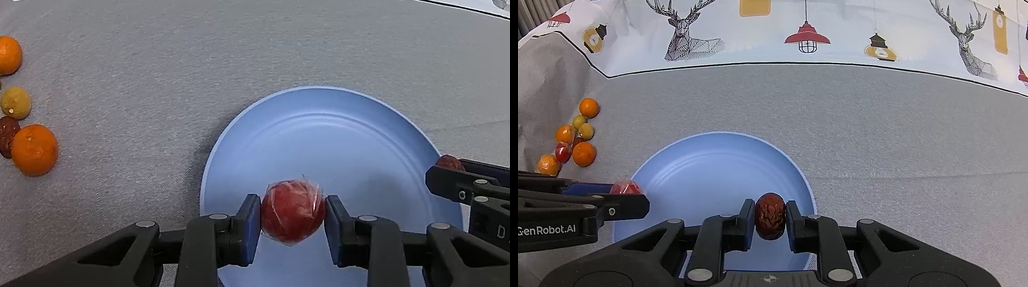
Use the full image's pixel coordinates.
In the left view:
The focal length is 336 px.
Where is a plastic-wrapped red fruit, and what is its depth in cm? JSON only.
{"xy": [292, 210], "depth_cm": 14.0}
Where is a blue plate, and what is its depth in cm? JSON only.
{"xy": [331, 131], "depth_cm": 27.4}
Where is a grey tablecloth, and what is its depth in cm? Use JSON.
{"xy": [169, 55], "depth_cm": 28.0}
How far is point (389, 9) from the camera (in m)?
0.407
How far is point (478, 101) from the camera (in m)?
0.361
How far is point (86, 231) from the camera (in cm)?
18.4
